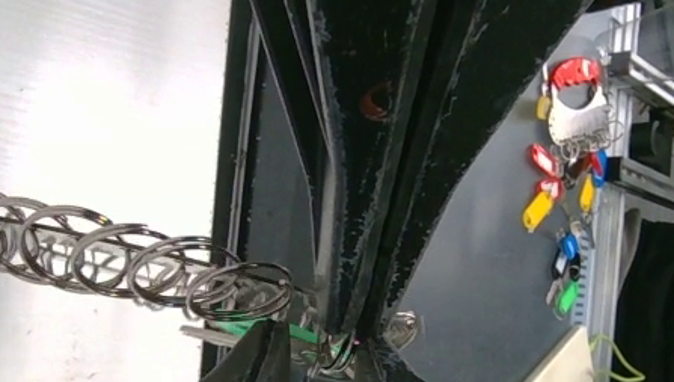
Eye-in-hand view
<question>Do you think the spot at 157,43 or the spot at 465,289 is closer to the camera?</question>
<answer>the spot at 157,43</answer>
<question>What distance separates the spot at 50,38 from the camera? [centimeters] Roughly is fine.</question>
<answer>34 centimeters</answer>
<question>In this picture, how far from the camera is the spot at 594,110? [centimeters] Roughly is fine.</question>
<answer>76 centimeters</answer>
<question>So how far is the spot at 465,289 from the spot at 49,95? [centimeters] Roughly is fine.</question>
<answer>39 centimeters</answer>
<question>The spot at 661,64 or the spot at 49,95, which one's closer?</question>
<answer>the spot at 49,95</answer>
